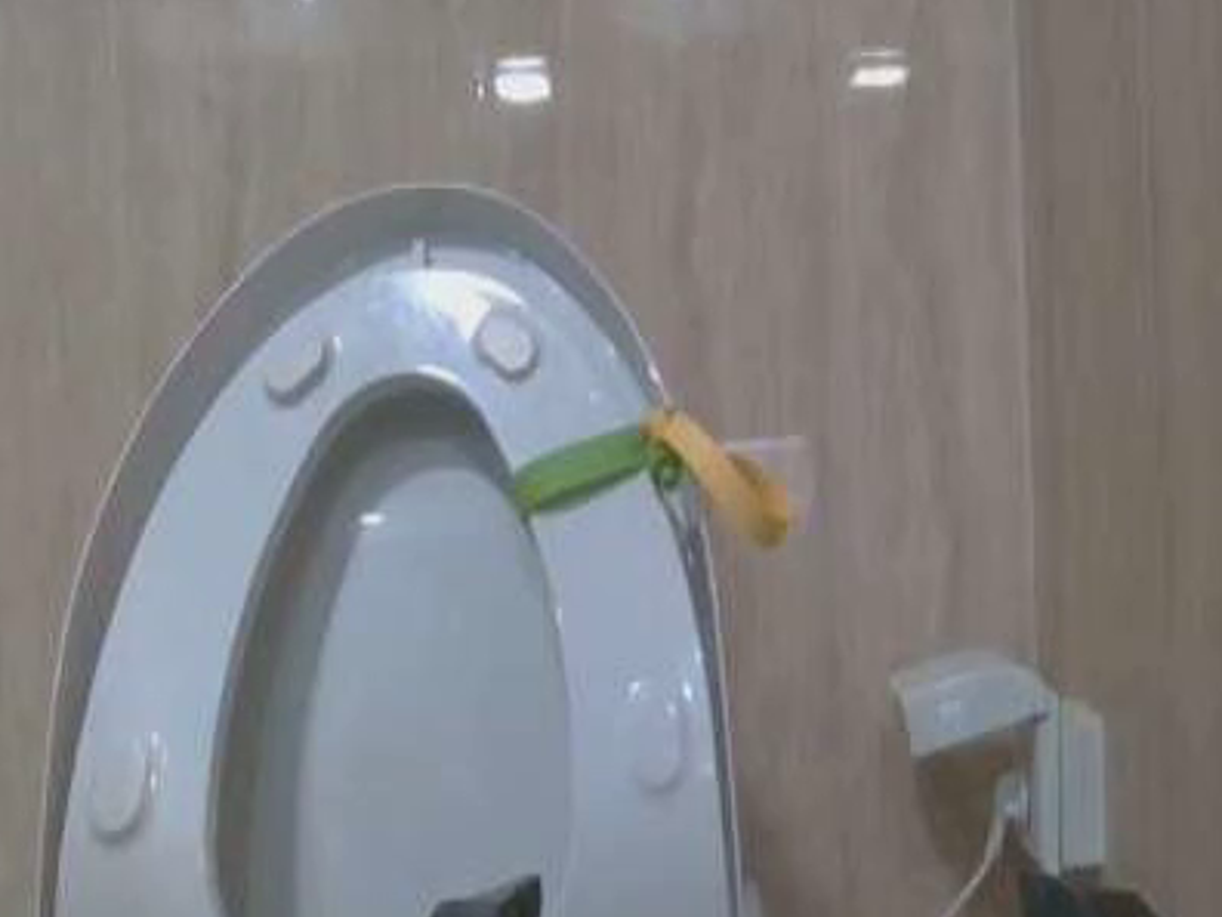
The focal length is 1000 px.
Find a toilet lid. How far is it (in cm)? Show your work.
Pixel: (362, 659)
Edges: (53, 716), (717, 657)
Apparent size = √((717 - 53)² + (716 - 657)²) = 667 px
Real size ≈ 37.7 cm
Distance from the camera = focal length · real size / apparent size = 1000 · 37.7 / 667 = 56.5 cm
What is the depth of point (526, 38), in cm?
88.9
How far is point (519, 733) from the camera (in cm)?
62.1
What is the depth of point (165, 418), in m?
0.606
